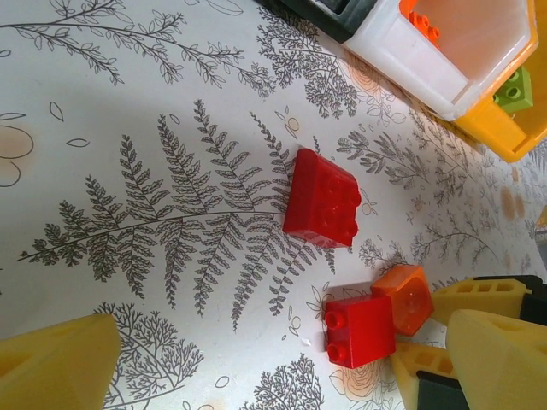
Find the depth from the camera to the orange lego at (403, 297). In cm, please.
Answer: 19.5 cm.
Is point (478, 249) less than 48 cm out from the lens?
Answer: Yes.
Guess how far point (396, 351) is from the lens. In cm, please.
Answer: 19.2 cm.
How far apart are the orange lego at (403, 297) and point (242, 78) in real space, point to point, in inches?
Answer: 6.0 in.
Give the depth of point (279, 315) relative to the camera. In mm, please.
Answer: 161 mm.
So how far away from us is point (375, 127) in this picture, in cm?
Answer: 23.2 cm.
